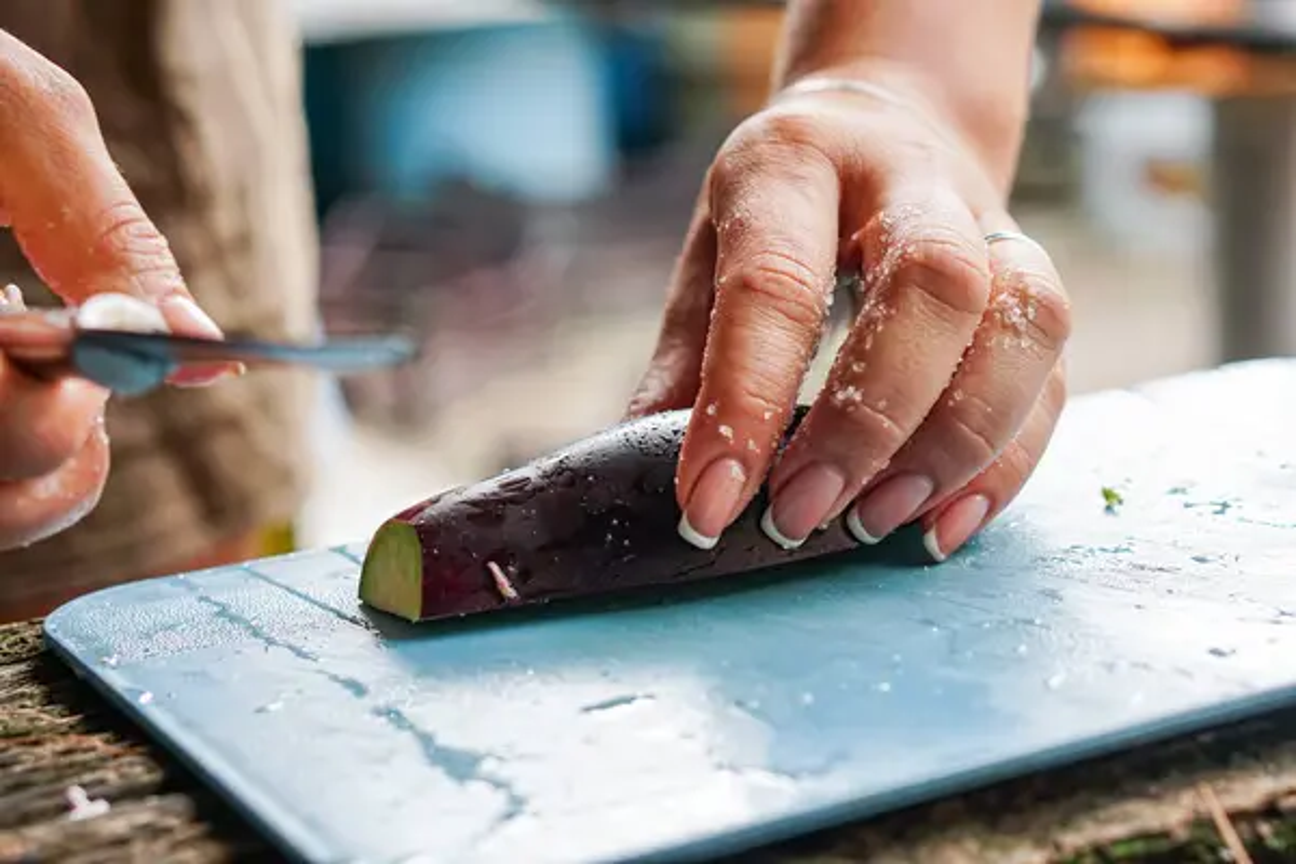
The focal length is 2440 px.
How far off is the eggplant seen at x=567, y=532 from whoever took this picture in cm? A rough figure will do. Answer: 59 centimeters
